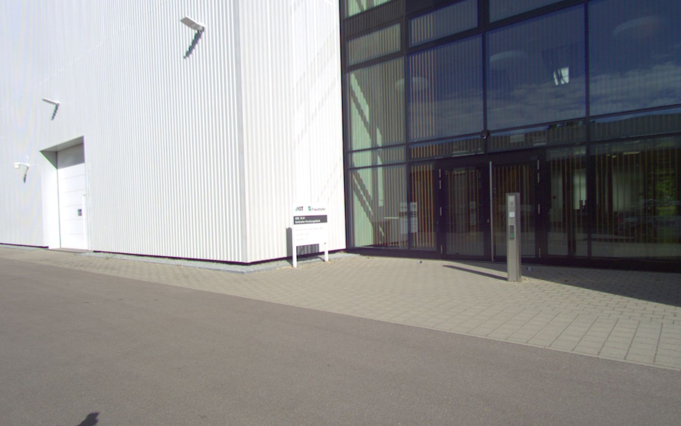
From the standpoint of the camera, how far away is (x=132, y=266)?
1137cm

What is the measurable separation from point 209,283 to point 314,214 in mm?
3424

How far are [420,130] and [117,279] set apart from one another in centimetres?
817

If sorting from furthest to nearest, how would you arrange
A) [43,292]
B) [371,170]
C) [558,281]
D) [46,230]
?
[46,230]
[371,170]
[43,292]
[558,281]

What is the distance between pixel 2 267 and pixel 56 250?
641 cm

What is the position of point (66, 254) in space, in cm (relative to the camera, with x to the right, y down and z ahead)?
(-1073, 159, 1628)

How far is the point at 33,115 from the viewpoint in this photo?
758 inches

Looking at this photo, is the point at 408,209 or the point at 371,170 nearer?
the point at 408,209

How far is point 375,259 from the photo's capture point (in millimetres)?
11673

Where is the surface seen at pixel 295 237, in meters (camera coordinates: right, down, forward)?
(-1.08, 0.58, 10.18)

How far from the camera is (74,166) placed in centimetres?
1808

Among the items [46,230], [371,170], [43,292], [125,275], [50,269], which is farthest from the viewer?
[46,230]

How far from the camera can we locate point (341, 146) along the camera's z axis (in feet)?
42.7

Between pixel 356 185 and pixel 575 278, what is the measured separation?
7091mm

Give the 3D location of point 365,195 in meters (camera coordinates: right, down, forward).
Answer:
(0.78, -0.54, 13.93)

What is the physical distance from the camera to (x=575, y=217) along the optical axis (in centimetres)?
1143

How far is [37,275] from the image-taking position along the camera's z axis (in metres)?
10.6

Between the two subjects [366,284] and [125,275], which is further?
[125,275]

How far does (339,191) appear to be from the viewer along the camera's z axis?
507 inches

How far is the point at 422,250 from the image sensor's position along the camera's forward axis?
1389cm

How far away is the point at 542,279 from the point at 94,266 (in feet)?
36.9

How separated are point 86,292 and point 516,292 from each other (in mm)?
7596

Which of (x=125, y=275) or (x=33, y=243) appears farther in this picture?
(x=33, y=243)
